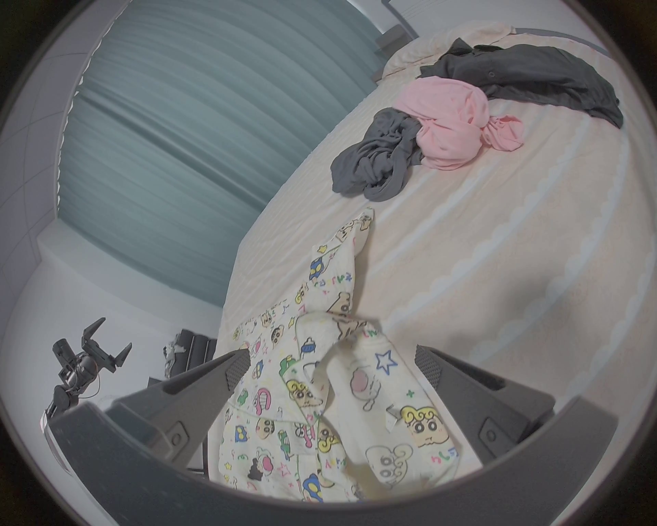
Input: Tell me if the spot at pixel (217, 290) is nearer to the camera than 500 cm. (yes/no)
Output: yes
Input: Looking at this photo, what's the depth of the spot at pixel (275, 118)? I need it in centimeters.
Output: 104 cm
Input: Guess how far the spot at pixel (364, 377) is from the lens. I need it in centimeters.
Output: 17 cm
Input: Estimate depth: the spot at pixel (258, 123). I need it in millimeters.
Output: 1033 mm
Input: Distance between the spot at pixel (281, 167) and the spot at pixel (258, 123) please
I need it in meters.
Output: 0.38 m
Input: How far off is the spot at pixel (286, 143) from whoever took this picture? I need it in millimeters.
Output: 1175 mm
